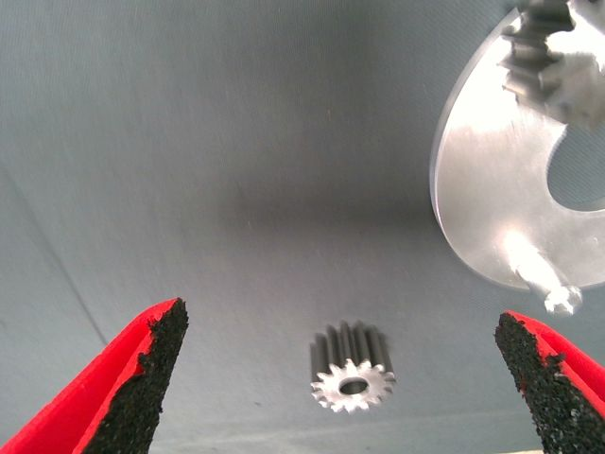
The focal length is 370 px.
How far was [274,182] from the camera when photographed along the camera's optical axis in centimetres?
14.6

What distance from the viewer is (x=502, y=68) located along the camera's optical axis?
118 mm

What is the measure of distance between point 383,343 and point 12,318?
189 mm

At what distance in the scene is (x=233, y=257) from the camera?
0.165m

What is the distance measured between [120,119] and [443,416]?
0.819 feet

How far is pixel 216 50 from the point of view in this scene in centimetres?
12.0

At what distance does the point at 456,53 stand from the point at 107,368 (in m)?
0.134

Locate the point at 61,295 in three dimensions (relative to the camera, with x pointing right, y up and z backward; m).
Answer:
(-0.118, -0.031, -0.173)

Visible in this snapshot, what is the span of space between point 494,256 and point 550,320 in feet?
0.224

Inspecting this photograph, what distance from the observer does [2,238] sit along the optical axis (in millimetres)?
155

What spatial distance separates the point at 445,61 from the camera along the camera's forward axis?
0.124 meters

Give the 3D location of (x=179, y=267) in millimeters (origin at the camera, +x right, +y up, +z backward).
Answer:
(-59, -17, -167)

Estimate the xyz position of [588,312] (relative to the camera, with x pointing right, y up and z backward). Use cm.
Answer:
(14.7, -4.3, -19.1)

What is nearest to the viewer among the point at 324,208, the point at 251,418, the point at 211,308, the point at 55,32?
the point at 55,32

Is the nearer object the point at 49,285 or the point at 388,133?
the point at 388,133

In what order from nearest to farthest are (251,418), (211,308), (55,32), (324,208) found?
(55,32) → (324,208) → (211,308) → (251,418)

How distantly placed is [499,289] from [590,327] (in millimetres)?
66

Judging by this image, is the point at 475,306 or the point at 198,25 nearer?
the point at 198,25

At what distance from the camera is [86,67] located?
0.121 metres

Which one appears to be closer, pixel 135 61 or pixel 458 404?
pixel 135 61

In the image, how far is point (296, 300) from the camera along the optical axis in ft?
0.591

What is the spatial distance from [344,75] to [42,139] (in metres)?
0.112

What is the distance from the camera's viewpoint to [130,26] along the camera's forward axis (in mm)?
115
